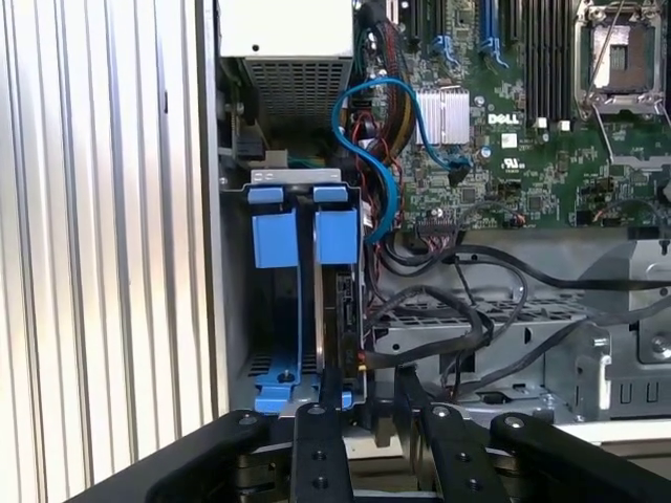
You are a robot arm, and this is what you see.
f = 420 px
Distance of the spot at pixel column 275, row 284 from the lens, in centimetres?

Roughly 34.6 cm.

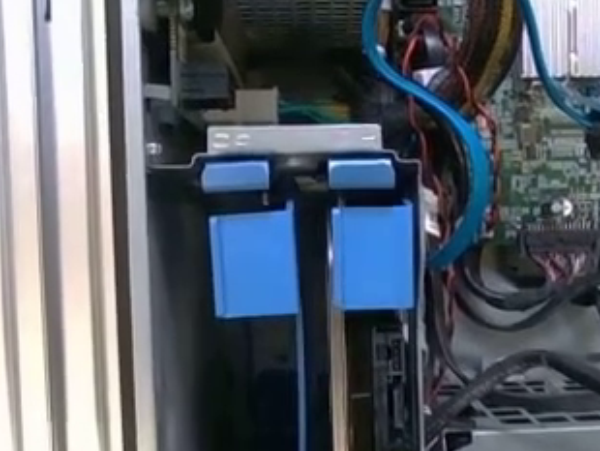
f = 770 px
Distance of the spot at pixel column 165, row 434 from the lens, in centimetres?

Roughly 20.4 cm.

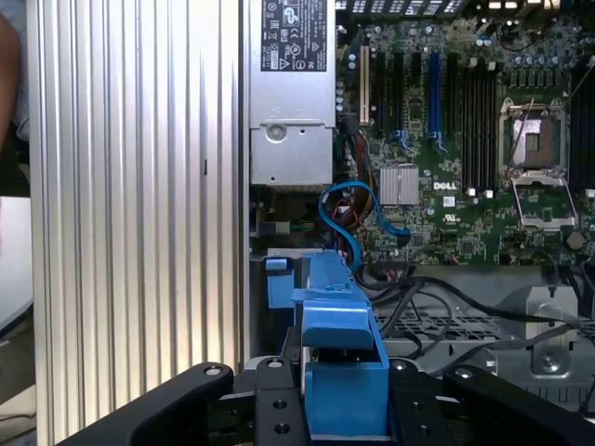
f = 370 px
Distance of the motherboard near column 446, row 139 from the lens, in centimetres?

Roughly 42.1 cm.

